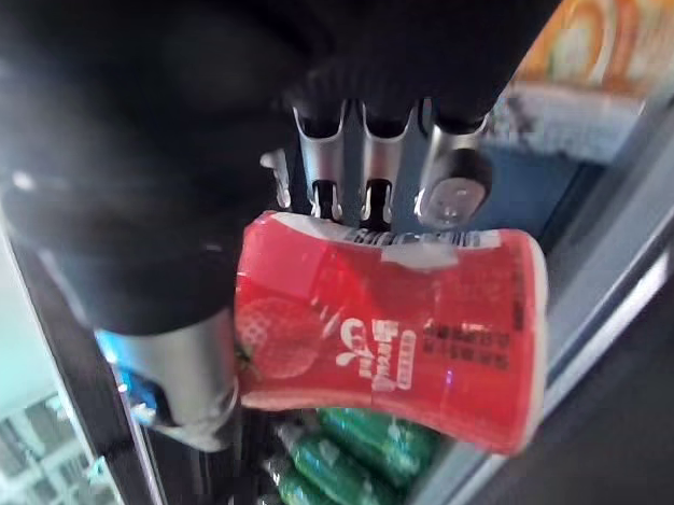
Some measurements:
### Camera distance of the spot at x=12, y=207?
About 5 cm.

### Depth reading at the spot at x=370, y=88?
About 8 cm.

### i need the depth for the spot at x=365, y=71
About 7 cm.

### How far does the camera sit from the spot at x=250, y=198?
About 6 cm.

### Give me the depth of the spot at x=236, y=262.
About 7 cm.

